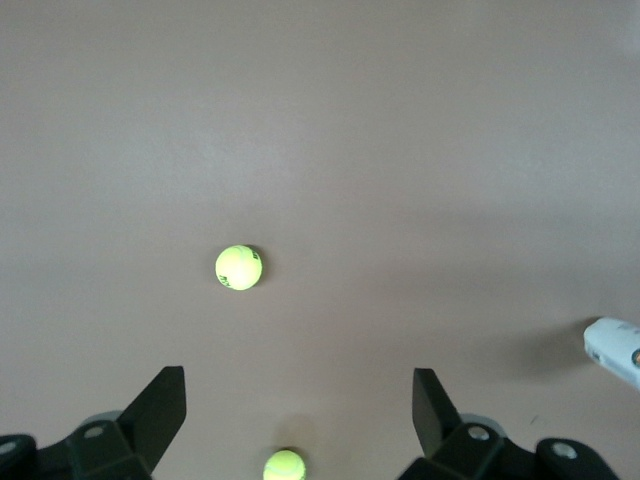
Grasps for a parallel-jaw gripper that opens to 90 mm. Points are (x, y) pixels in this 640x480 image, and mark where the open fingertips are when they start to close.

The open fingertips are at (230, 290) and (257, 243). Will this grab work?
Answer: Yes

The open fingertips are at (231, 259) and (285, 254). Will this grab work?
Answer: No

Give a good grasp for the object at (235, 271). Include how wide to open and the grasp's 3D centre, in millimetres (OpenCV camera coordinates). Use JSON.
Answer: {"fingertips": [[223, 243], [259, 288]], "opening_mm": 89, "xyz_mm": [-126, 34, 599]}

